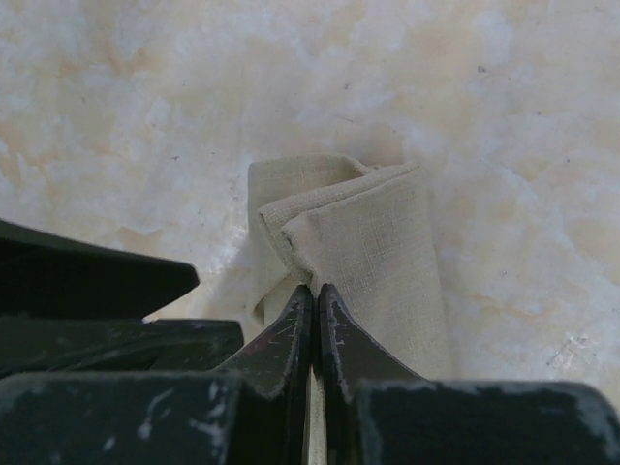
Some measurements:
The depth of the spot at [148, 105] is 24.3 cm.
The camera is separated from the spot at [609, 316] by 17.1 cm.
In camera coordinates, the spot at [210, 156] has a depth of 23.0 cm.
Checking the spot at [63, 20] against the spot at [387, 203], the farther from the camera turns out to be the spot at [63, 20].
